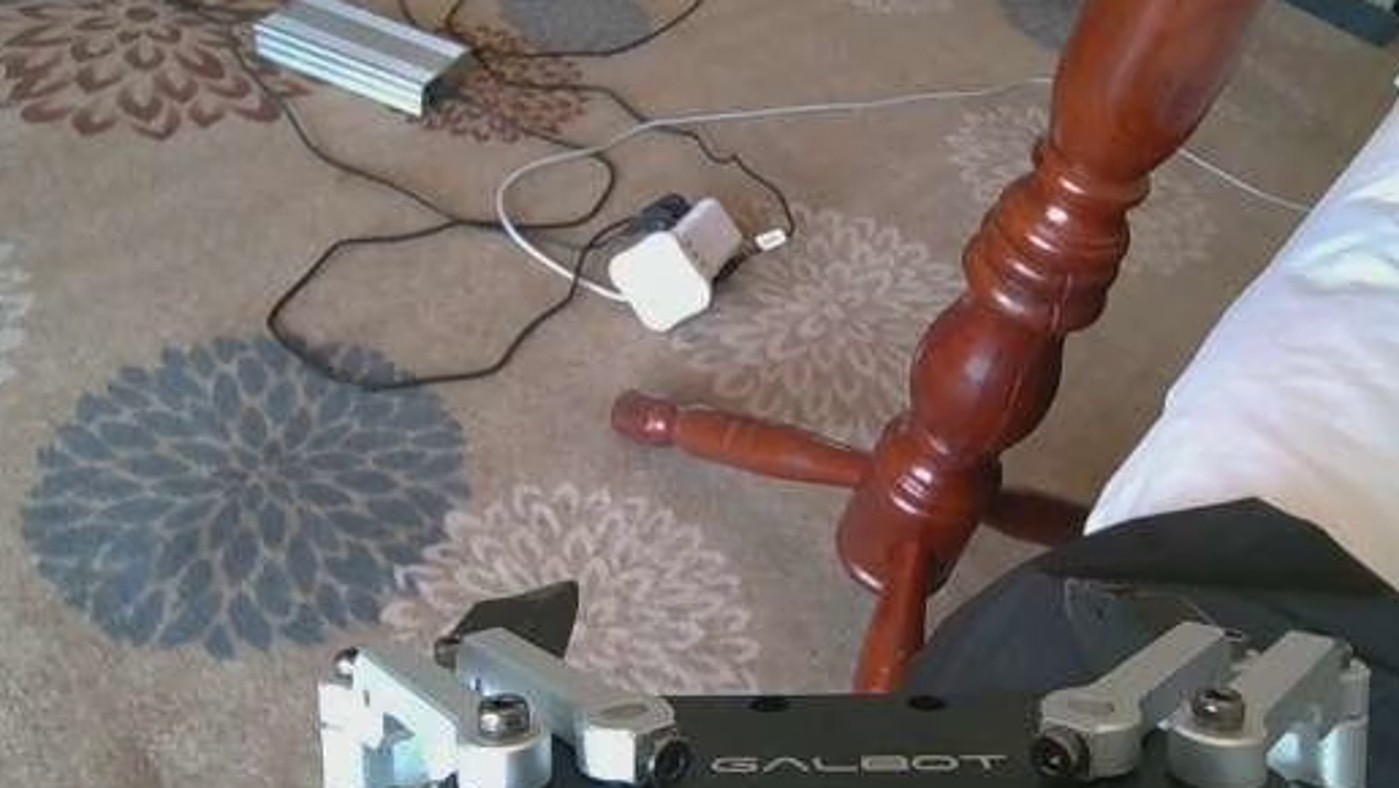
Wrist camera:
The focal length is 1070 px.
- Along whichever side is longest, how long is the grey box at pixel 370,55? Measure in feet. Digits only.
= 0.8
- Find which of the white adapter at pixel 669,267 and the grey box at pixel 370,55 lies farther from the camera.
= grey box
